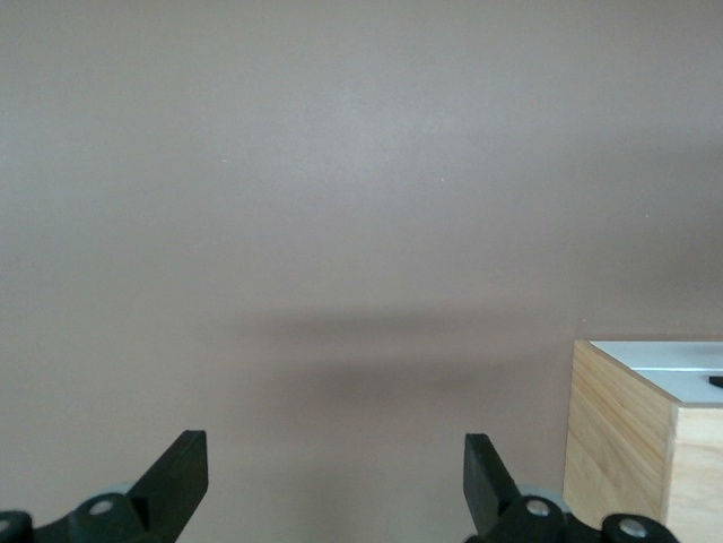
fingertips to the box at (633, 441), full move in tool frame pls
Measure in centimeters.

Right by 27.2 cm, then down by 12.2 cm, then forward by 25.1 cm.

